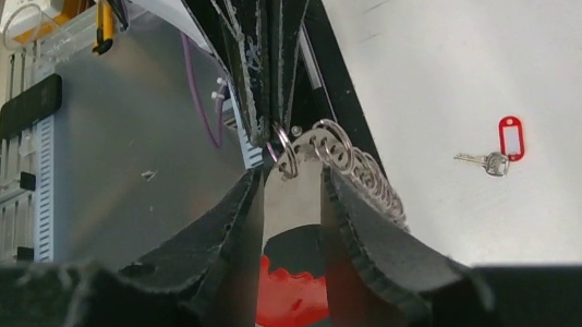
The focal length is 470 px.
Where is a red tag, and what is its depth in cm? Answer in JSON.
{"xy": [510, 125], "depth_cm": 48.9}
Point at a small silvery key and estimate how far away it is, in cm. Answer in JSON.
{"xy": [495, 162], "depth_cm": 48.1}
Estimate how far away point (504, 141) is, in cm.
48.6
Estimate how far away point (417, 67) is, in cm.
55.7
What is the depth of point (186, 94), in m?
0.693
